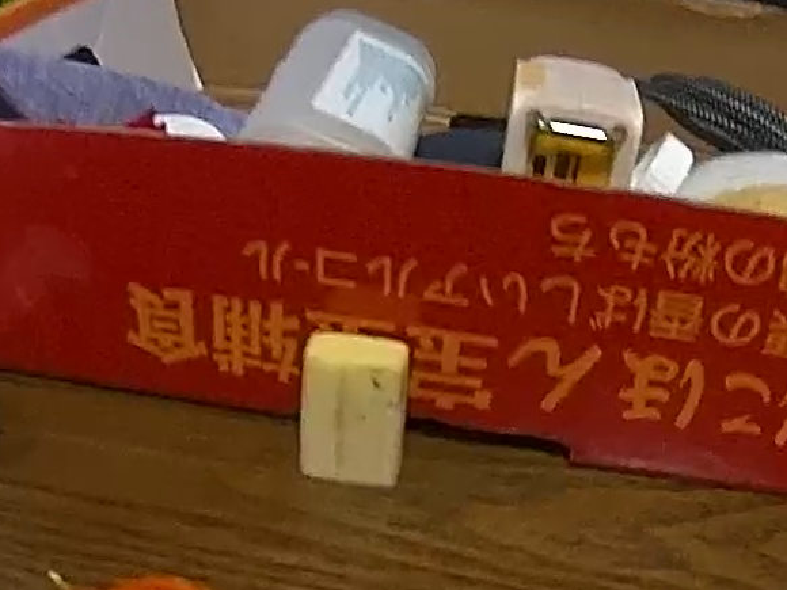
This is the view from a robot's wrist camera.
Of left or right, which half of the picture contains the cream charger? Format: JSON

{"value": "right"}

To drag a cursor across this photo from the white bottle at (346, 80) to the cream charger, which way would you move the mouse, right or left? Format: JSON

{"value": "right"}

